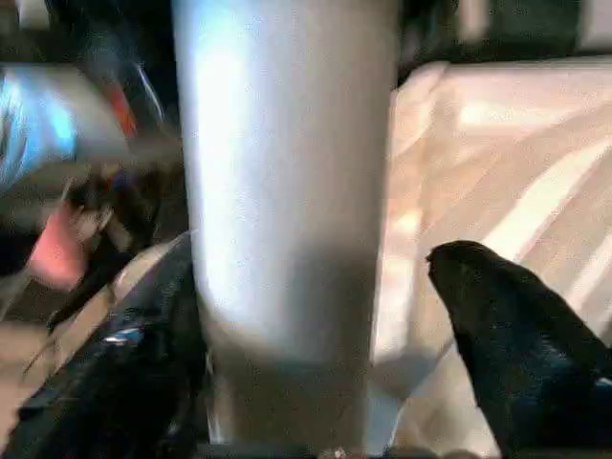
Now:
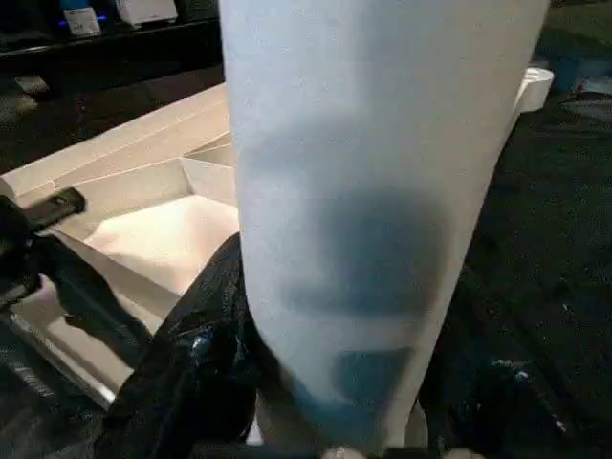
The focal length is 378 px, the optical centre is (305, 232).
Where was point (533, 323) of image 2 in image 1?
out of view
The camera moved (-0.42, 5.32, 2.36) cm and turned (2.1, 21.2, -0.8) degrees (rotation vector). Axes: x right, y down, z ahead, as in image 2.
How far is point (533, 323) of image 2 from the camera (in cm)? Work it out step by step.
Match in image 1: out of view, so can't triangulate
Estimated depth ≈ 19.3 cm
